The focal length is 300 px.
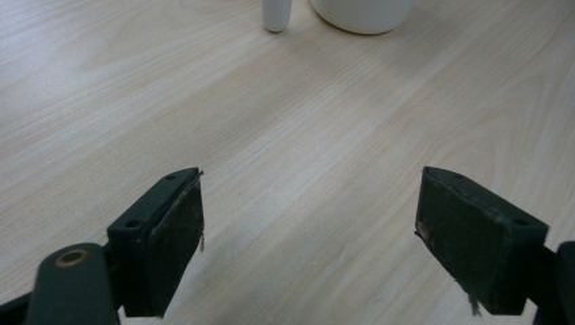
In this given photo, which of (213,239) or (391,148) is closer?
(213,239)

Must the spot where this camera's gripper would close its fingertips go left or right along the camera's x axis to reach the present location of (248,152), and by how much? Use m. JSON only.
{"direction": "left", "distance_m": 0.028}

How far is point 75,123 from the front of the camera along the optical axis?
14.2 cm

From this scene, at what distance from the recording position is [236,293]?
112 mm

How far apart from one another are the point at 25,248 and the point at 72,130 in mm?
56

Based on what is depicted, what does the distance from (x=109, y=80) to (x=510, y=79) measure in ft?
0.791

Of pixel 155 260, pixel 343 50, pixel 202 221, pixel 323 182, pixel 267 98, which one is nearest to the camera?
pixel 155 260

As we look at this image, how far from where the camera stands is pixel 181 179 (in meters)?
0.084

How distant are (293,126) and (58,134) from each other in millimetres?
112

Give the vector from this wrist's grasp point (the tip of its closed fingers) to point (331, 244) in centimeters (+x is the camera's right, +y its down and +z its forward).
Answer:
(0.9, 2.7, 1.1)

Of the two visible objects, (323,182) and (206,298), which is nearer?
(206,298)

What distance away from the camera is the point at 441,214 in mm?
86

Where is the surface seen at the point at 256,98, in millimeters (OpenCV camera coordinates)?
(-17, -35, 160)

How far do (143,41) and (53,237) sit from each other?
0.118 m

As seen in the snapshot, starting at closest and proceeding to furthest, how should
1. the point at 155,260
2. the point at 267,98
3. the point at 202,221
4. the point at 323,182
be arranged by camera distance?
the point at 155,260 < the point at 202,221 < the point at 323,182 < the point at 267,98

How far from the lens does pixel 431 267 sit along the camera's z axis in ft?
0.405

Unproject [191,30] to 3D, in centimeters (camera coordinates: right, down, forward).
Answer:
(-6.0, -8.2, 18.2)

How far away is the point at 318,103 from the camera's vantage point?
162 millimetres

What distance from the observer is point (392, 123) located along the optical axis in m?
0.160

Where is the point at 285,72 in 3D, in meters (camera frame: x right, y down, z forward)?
(-0.001, -0.053, 0.171)

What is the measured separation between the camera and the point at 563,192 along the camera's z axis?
14.9 centimetres

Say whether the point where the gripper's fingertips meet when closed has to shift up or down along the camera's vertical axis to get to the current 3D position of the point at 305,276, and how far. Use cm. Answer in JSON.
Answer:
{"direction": "down", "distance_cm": 3.8}

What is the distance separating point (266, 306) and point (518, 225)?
85mm

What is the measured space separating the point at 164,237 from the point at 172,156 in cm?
7.6

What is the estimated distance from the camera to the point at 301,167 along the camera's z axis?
141mm

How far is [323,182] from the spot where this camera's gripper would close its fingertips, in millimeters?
26
